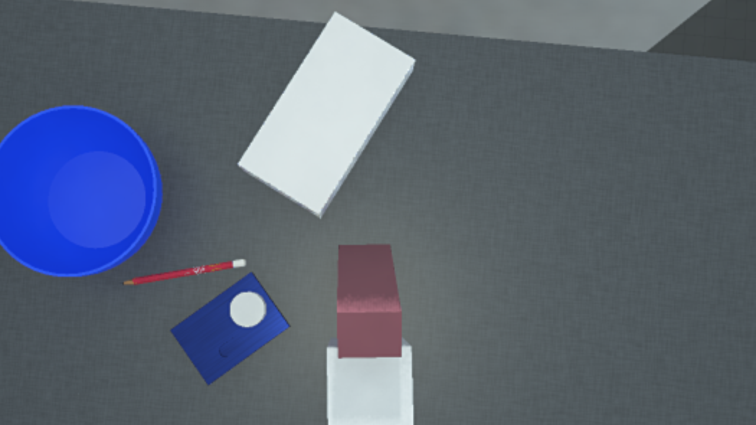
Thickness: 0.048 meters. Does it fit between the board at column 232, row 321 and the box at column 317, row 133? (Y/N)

Y

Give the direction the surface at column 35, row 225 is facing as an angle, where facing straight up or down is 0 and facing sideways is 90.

56°

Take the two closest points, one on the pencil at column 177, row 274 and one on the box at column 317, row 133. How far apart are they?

0.084 meters

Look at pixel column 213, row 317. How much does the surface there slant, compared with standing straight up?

90°

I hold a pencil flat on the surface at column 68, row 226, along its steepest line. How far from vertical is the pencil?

89°

